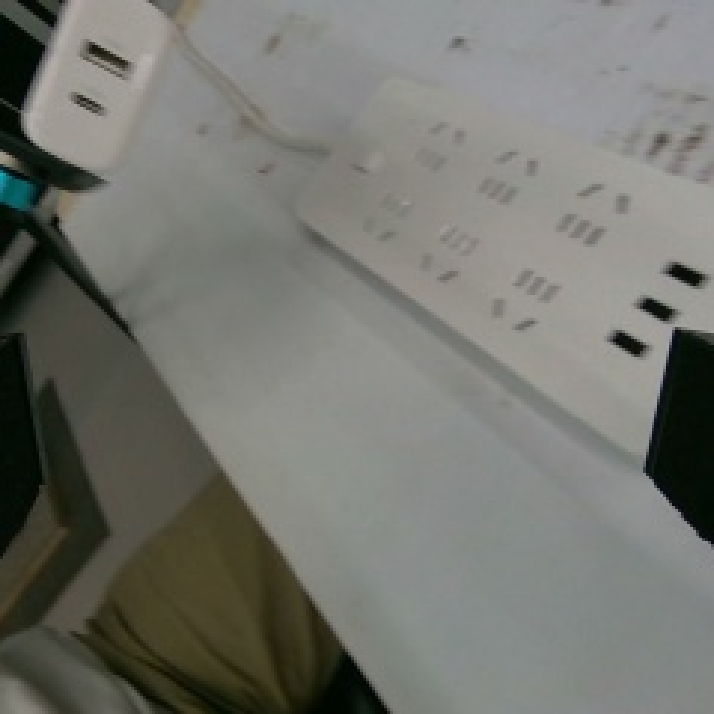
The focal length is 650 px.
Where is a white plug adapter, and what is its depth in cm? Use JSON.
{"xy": [111, 37], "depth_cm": 16.9}
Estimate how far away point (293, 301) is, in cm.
36.6
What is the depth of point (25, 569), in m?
1.582
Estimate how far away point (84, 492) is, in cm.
153.9
